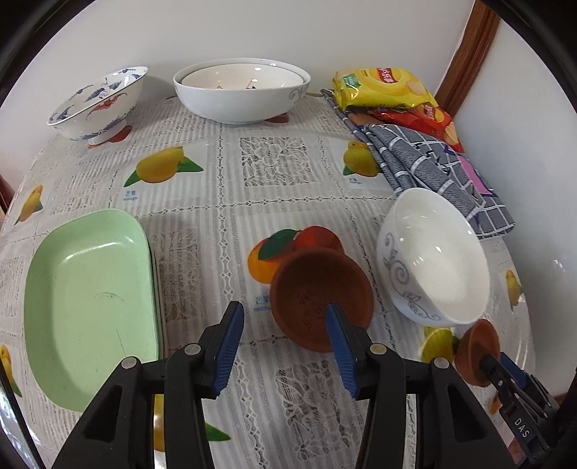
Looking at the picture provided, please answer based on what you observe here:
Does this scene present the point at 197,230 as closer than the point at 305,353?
No

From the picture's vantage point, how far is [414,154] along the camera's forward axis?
0.211 m

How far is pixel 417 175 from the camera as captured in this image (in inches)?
8.27

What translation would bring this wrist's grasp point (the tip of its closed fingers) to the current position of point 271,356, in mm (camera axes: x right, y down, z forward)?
(-9, 39, 12)

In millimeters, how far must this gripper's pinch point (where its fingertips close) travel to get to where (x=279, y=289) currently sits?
14

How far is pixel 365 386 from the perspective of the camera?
0.204 feet

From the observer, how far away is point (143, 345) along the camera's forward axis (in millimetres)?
117

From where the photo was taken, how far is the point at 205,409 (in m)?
0.116

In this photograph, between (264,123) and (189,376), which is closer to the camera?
(189,376)

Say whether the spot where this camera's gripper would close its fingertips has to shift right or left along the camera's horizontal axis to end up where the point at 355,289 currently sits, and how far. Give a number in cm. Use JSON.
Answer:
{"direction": "right", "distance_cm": 4.9}

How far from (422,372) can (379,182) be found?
0.240 metres

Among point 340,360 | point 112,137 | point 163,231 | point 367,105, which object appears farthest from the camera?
point 367,105

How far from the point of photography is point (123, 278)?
0.132 meters

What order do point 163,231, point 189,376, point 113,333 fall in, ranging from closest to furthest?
point 189,376, point 113,333, point 163,231

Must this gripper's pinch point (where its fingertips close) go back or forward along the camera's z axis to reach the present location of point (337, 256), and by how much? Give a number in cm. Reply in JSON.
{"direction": "forward", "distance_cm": 2.3}

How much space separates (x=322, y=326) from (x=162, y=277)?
0.410ft

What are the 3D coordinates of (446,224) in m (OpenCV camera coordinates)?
(0.159, -0.026, 0.175)

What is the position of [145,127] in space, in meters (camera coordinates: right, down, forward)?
(-0.206, -0.182, 0.244)

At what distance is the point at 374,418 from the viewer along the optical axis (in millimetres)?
44

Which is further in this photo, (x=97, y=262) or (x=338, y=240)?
(x=338, y=240)

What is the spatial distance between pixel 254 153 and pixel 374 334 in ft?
0.719

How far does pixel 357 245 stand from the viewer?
19.8cm

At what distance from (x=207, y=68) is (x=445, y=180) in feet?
1.270

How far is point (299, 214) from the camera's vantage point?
20.4 cm

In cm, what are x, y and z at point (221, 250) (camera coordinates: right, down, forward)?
(-5.1, 0.0, 17.4)

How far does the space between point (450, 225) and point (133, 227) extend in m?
0.271

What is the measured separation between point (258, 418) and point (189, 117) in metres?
0.369
